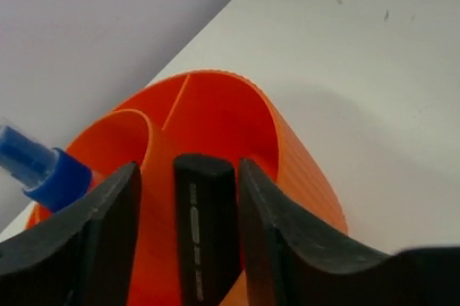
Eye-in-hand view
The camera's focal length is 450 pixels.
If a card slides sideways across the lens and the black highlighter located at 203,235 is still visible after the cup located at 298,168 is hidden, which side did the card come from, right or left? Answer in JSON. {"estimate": "right"}
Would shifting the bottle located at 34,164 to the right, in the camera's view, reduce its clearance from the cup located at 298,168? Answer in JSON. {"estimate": "yes"}
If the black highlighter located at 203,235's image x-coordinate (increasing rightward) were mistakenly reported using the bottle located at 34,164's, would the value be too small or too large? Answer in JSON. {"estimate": "too small"}
